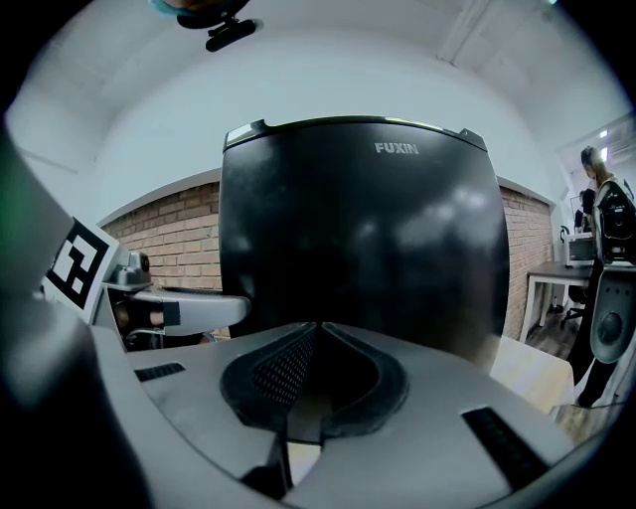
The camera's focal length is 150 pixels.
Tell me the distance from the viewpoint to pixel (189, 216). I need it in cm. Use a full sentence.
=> Along the camera's viewing axis, pixel (189, 216) is 63.0 centimetres out.
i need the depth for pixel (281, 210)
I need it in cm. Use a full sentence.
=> The camera is separated from pixel (281, 210) by 14.4 centimetres.
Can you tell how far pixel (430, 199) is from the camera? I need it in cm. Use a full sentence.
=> Judging by eye, pixel (430, 199) is 13.6 centimetres from the camera.
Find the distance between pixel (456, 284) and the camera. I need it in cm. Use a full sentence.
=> The camera's distance to pixel (456, 284) comes out to 13.1 centimetres.
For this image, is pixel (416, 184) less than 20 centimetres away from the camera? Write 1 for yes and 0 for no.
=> 1
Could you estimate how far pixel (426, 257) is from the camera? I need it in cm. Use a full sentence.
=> Relative to the camera, pixel (426, 257) sits at a depth of 13.4 centimetres.
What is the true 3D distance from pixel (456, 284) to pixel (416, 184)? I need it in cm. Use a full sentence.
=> The actual distance between pixel (456, 284) and pixel (416, 184) is close to 12.0 centimetres.
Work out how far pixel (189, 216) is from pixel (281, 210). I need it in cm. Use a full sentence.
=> As the crow flies, pixel (189, 216) to pixel (281, 210) is 81.0 centimetres.
